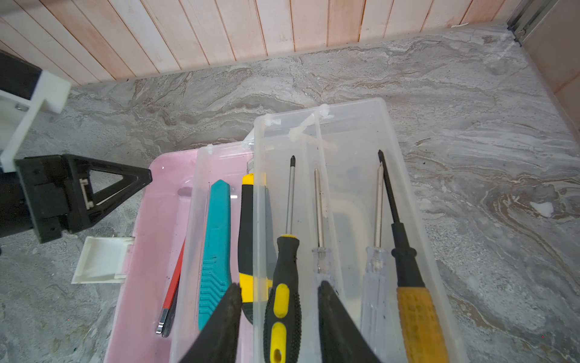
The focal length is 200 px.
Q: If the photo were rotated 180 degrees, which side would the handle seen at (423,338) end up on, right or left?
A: left
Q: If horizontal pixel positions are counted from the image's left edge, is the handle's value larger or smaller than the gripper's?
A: larger
